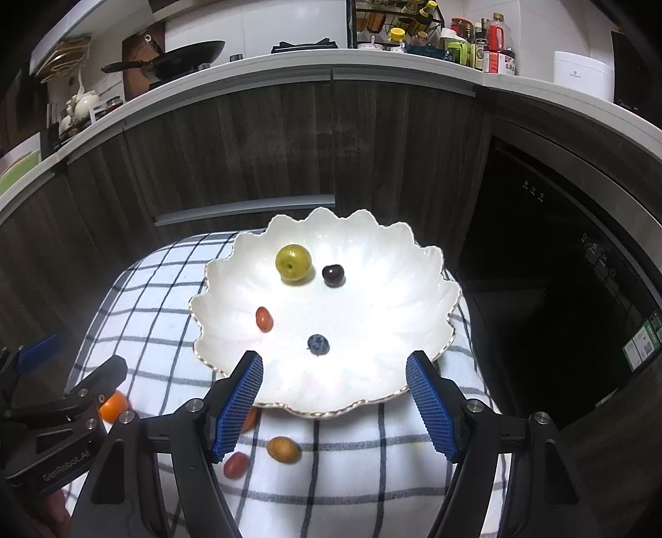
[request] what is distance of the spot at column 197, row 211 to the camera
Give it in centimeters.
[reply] 65.9 cm
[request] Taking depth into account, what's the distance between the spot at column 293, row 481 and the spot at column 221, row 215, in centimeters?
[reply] 68.6 cm
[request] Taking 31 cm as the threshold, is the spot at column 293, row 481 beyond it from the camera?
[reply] No
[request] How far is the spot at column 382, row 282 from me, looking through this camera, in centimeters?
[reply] 33.1 cm
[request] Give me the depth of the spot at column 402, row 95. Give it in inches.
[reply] 18.0 in
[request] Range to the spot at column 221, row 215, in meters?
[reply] 0.671 m
